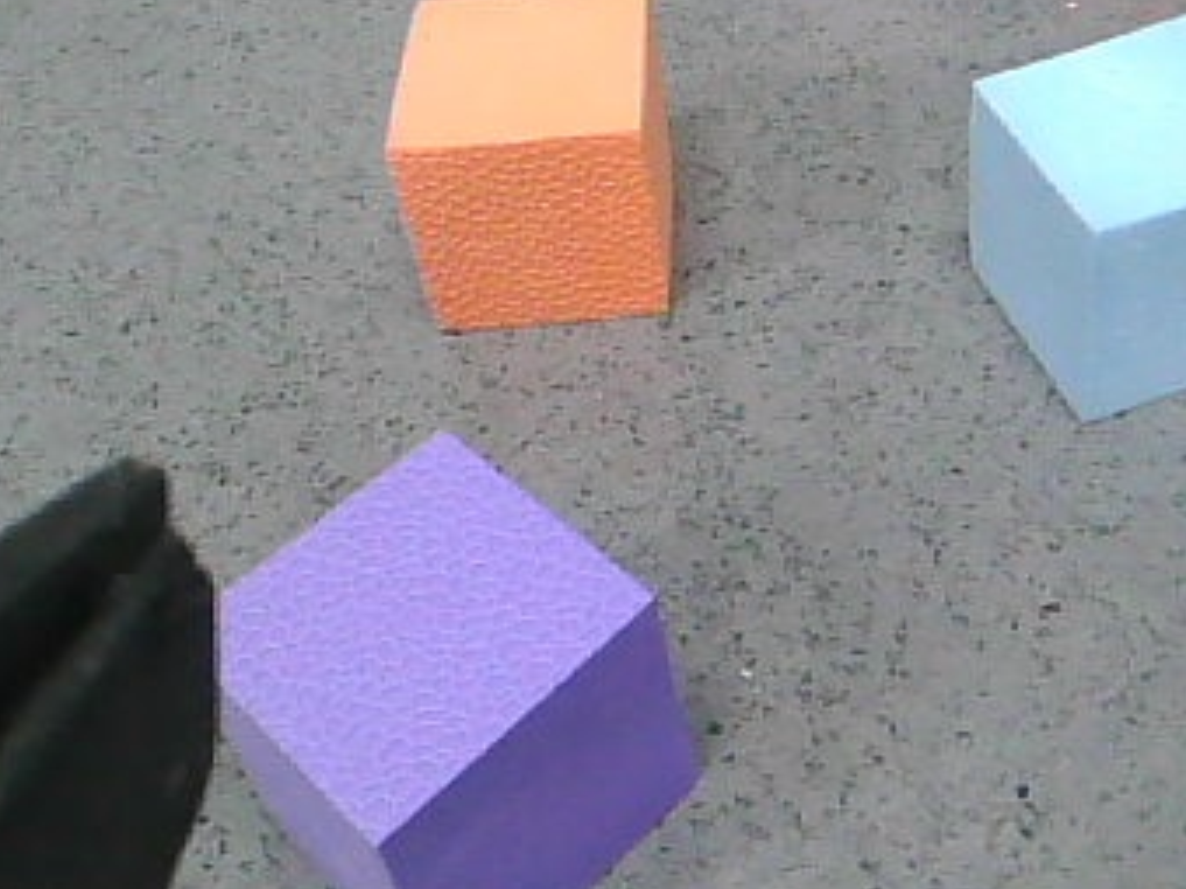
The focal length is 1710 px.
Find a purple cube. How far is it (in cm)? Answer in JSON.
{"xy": [453, 712], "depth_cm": 27.9}
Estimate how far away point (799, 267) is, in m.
0.437
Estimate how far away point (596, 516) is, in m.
0.382
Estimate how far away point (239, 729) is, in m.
0.300
